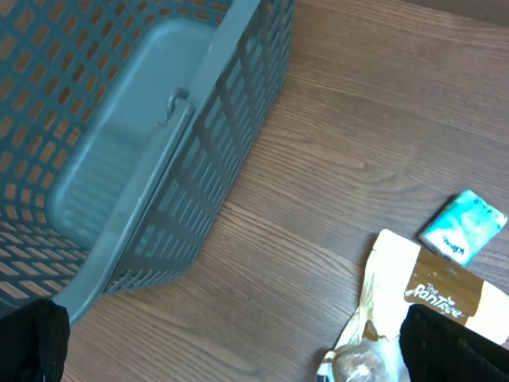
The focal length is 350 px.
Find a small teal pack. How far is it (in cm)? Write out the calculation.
Position in the image: (469, 222)
Opposite edges: (440, 253), (486, 203)
Size in the image = √((486 - 440)² + (253 - 203)²) = 68 px
Physical size ≈ 7.5 cm
Distance = focal length × physical size / size in the image = 350 × 7.5 / 68 = 38.6 cm
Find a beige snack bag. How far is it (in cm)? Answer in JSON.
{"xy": [410, 277], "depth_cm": 35.8}
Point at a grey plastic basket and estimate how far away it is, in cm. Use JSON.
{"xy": [76, 108], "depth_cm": 47.3}
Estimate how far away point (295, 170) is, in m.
0.462
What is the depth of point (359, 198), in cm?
43.6
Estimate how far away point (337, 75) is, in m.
0.489
